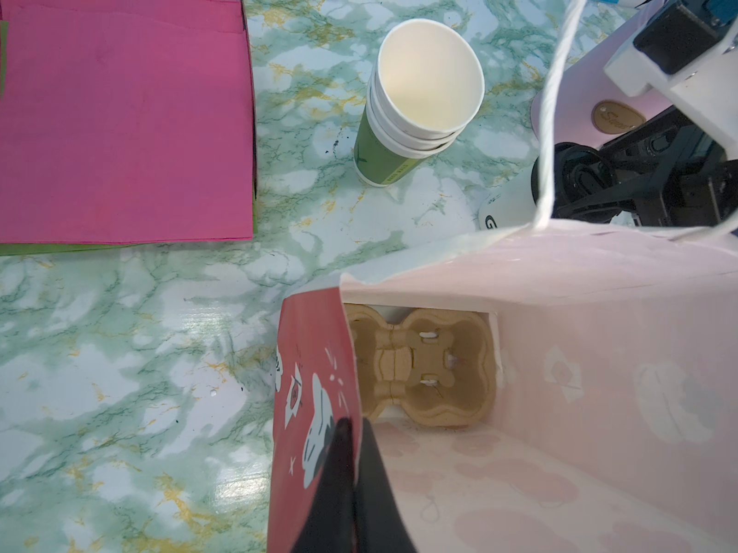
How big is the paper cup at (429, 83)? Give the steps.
Physical span ≈ 8.8 cm
Edges: (383, 40), (470, 120)
Span in the image = √((470 − 383)² + (120 − 40)²) = 118 px
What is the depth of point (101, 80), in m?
0.27
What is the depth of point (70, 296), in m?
0.29
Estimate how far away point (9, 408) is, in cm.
26.4
